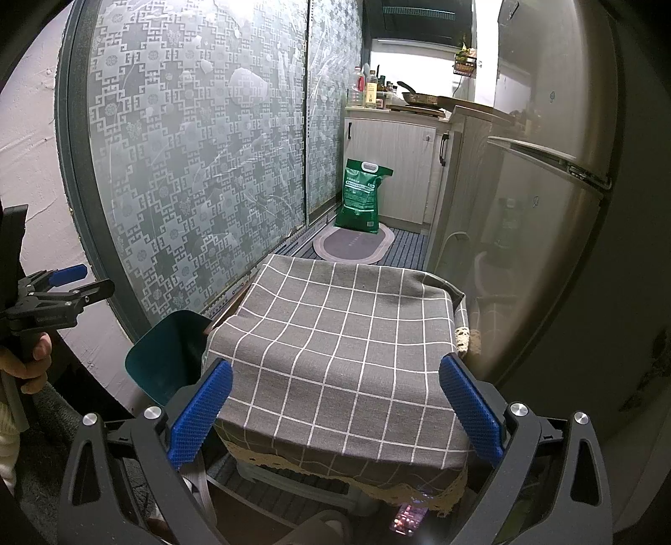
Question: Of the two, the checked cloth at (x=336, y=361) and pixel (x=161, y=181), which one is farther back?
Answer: Looks like pixel (x=161, y=181).

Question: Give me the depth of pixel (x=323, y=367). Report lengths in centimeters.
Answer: 23.9 cm, roughly.

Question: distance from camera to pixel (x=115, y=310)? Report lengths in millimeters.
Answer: 419 mm, roughly.

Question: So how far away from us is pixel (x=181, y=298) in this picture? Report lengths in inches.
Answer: Roughly 25.5 in from the viewpoint.

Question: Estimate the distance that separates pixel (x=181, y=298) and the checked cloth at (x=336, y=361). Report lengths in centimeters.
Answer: Roughly 59.6 cm in a straight line.

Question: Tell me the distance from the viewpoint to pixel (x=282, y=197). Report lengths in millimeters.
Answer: Roughly 1021 mm from the viewpoint.

